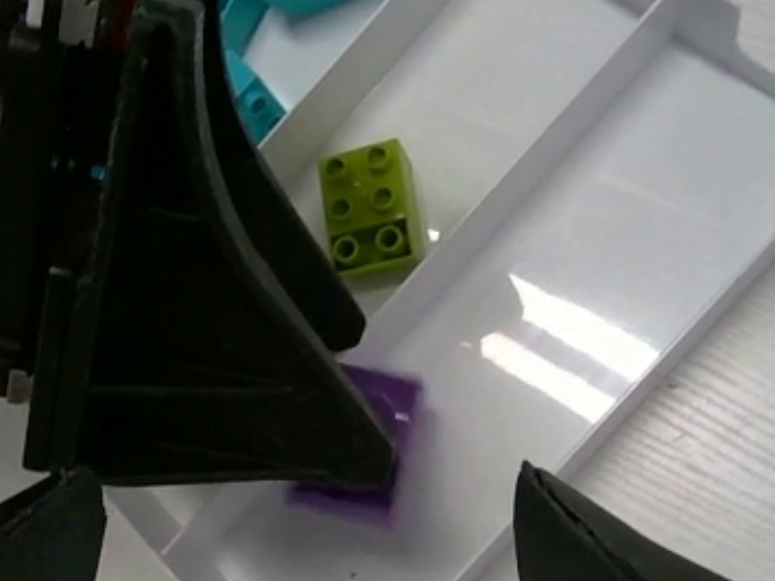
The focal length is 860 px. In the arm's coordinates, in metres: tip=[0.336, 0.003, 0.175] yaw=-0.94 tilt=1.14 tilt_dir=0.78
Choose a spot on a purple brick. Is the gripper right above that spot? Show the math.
Purple brick: at (394, 396)
Spot straight below the gripper: (466, 543)
Gap right in the picture ≈ -0.017 m
Gap up in the picture ≈ 0.046 m
Picture right, in the arm's axes = (cos(yaw), sin(yaw)) = (cos(-0.94), sin(-0.94)) = (0.590, -0.808)
Picture up, in the arm's axes = (-sin(yaw), cos(yaw)) = (0.808, 0.590)
Move = gap right · picture right + gap up · picture up = -0.017 · (0.590, -0.808) + 0.046 · (0.808, 0.590) = (0.027, 0.041) m
New position = tip + move = (0.336, 0.003) + (0.027, 0.041) = (0.363, 0.044) m
Distance to move = √(0.027² + 0.041²) = 0.049 m
Lined up (within 0.02 m)? 0.049 ≥ 0.02, so no
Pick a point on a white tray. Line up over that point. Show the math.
White tray: at (616, 167)
Spot straight below the gripper: (466, 543)
Gap right in the picture ≈ 0.058 m
Gap up in the picture ≈ 0.131 m
Picture right, in the arm's axes = (cos(yaw), sin(yaw)) = (cos(-0.94), sin(-0.94)) = (0.590, -0.808)
Picture up, in the arm's axes = (-sin(yaw), cos(yaw)) = (0.808, 0.590)
Move = gap right · picture right + gap up · picture up = 0.058 · (0.590, -0.808) + 0.131 · (0.808, 0.590) = (0.140, 0.030) m
New position = tip + move = (0.336, 0.003) + (0.140, 0.030) = (0.476, 0.033) m
Distance to move = √(0.140² + 0.030²) = 0.143 m
Lined up before moving (within 0.02 m)? 0.143 ≥ 0.02, so no
